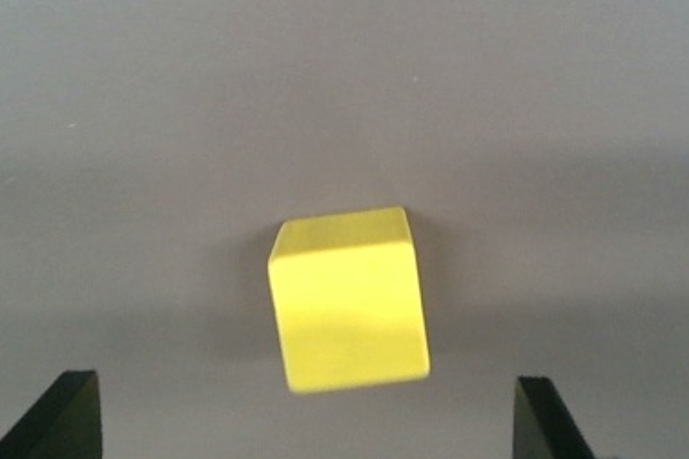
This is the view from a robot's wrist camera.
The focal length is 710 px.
Input: If the end effector travels 1 in straight along where it's pointed, does it stop short of the yellow block? Answer in JSON.
Output: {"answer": true}
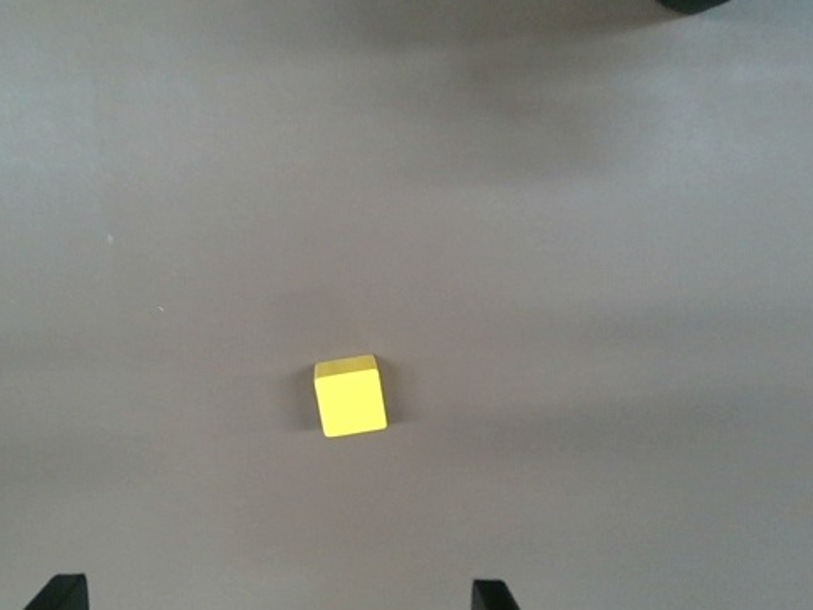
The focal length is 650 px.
Input: If the end effector travels 30 in straight along where it's pointed, does it stop short of the yellow block? Answer in JSON.
Output: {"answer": false}
